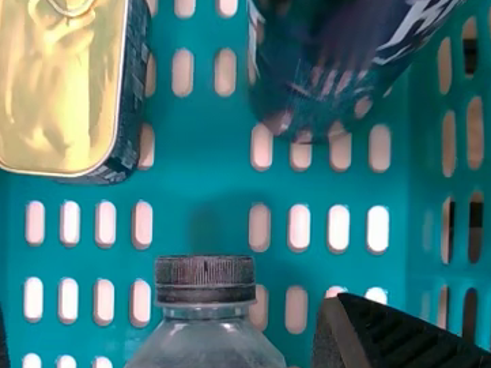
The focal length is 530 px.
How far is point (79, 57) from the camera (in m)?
0.206
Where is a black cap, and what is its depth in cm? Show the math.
Position in the image: (188, 278)
Edge pixels: (155, 280), (253, 280)
Apparent size = 253 - 155 = 98 px
Physical size ~ 3.7 cm
Distance from the camera = focal length * physical size / apparent size = 530 * 3.7 / 98 = 20.0 cm
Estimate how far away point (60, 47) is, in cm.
20.7
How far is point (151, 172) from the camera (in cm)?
25.2
